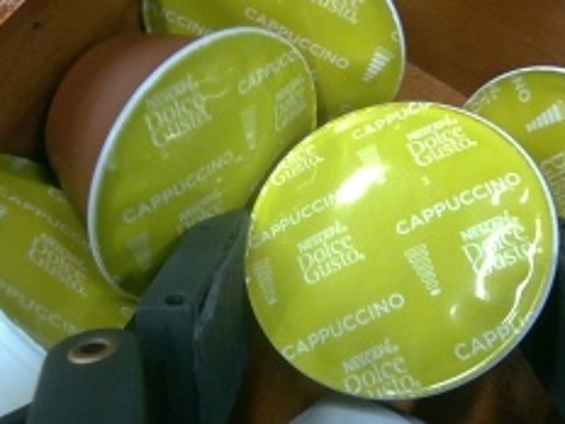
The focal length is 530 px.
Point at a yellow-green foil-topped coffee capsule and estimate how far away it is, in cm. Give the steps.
Location: (400, 257)
Opposite edges: (401, 103), (401, 398)
Span in pixels = 398 - 103 = 295 px
True span ≈ 4.3 cm
Distance from the camera = focal length * true span / span in pixels = 530 * 4.3 / 295 = 7.7 cm
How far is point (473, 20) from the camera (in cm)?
11.6
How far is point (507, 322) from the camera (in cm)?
7.2
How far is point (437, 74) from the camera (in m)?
0.138
